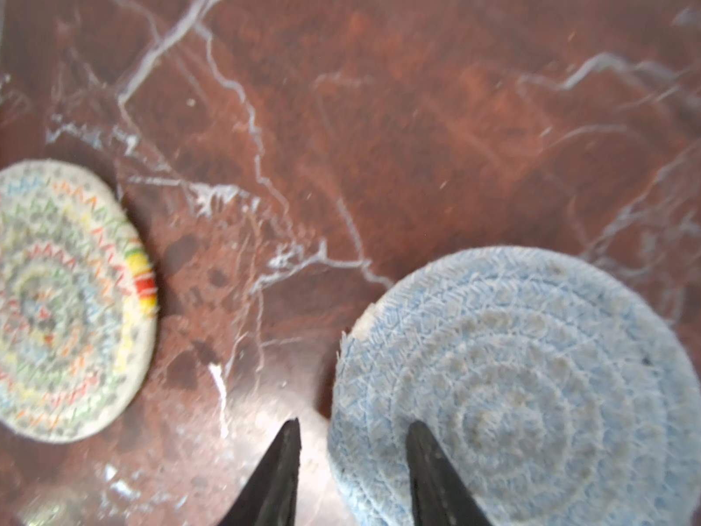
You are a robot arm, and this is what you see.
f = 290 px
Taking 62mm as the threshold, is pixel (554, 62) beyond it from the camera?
Yes
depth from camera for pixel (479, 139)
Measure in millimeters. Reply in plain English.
Depth: 94mm.
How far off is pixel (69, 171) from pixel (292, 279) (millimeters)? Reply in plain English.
97mm or so.
